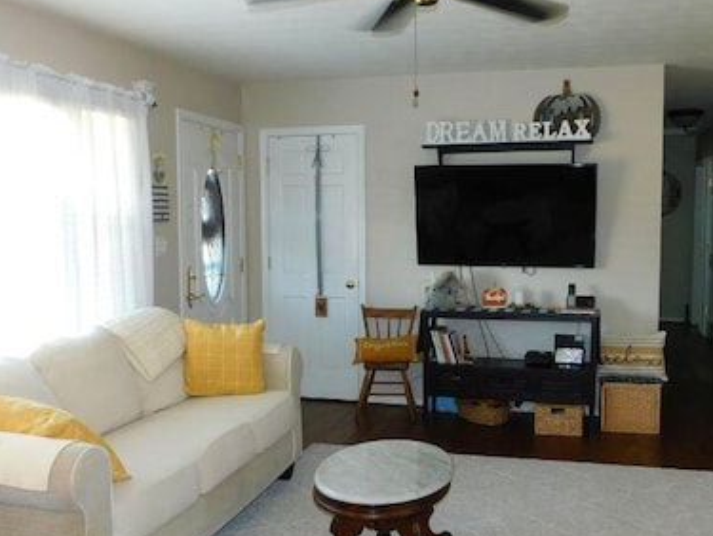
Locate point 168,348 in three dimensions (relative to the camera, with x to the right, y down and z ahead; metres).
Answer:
(-0.98, 0.42, 3.95)

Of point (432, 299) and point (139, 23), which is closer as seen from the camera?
point (139, 23)

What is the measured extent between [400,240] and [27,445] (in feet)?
12.0

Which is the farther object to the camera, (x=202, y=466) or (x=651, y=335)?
(x=651, y=335)

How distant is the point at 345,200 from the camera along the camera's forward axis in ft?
19.0

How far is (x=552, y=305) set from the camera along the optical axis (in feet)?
17.8

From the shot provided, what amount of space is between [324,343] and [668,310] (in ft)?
18.6

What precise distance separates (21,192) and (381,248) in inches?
110

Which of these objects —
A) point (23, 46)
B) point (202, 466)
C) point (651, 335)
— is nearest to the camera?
point (202, 466)

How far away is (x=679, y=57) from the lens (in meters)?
4.92

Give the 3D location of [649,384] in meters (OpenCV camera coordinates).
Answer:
(1.91, 0.77, 4.94)

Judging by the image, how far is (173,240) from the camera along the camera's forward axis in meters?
5.00

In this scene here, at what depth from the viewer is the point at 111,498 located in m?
2.49

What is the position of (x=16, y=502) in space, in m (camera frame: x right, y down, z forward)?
(-1.07, 0.74, 2.36)

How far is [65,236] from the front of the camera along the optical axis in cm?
385

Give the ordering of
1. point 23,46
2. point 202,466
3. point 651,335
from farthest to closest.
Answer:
point 651,335 > point 23,46 > point 202,466

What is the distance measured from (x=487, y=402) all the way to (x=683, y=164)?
5.85 m

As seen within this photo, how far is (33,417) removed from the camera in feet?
8.54

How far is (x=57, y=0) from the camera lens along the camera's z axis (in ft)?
11.8

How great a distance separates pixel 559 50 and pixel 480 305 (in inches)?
71.7

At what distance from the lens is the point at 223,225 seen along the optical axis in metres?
5.66

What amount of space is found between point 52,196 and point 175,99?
152cm
